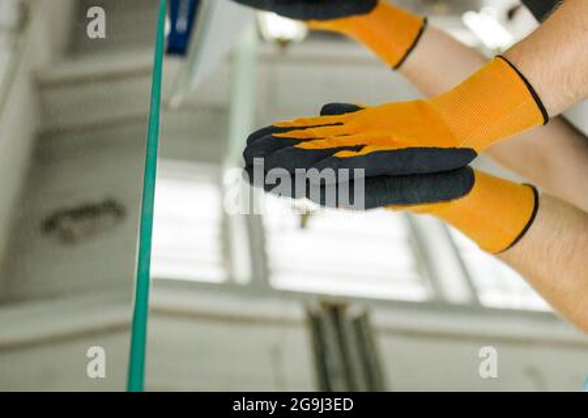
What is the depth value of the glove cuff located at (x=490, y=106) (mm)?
Close to 795 mm.

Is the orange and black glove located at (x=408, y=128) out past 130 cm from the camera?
no

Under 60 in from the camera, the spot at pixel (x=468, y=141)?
yes

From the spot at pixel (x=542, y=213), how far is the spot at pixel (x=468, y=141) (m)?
Close to 0.108 m.

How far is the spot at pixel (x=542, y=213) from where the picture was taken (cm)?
That's 86.3 cm.

